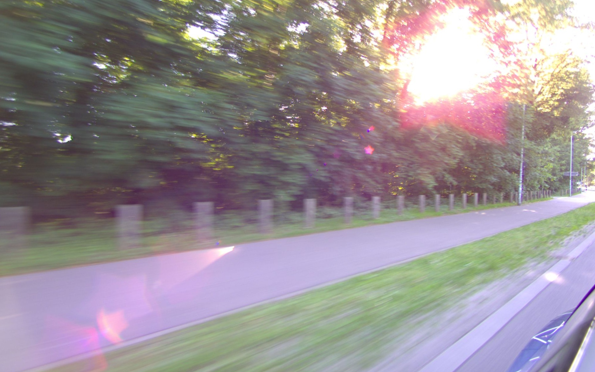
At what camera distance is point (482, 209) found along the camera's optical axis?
1625 cm

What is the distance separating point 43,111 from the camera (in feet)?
18.1

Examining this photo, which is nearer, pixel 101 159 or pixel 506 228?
pixel 101 159

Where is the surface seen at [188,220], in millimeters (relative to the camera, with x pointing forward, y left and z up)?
(7760, 2745, -821)

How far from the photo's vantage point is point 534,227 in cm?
1040

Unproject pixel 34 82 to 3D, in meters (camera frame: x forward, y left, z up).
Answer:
(5.64, 4.85, 1.83)

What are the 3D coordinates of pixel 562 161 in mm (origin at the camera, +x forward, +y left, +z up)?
(40925, -34355, 3069)

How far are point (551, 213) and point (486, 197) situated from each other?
3765 mm

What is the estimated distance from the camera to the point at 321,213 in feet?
35.1

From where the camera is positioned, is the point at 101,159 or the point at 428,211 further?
the point at 428,211

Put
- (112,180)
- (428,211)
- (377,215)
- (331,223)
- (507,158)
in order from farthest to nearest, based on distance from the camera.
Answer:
(507,158) → (428,211) → (377,215) → (331,223) → (112,180)

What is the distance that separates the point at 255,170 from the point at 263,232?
2.07 meters

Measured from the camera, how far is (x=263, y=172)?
8928 millimetres

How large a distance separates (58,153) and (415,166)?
1348 cm

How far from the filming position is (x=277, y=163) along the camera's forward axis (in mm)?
9091

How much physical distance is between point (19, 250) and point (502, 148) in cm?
2273

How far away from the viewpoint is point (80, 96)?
26.5 ft

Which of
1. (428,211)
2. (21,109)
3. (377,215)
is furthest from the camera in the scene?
(428,211)

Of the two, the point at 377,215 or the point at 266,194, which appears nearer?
the point at 266,194

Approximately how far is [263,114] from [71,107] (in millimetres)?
4318

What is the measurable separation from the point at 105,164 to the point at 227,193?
3.89 meters

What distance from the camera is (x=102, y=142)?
5.42m

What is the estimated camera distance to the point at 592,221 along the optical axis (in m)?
12.7
